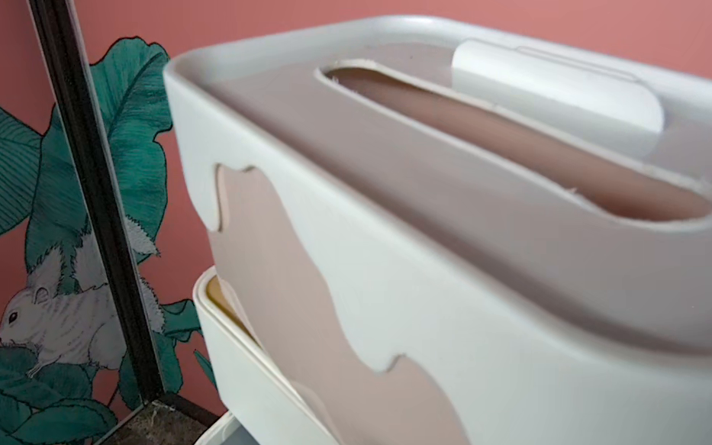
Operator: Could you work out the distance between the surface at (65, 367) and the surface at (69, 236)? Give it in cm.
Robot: 19.2 cm
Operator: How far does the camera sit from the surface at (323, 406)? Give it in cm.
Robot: 15.2 cm
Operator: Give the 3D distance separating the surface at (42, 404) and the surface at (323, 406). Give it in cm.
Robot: 79.1 cm
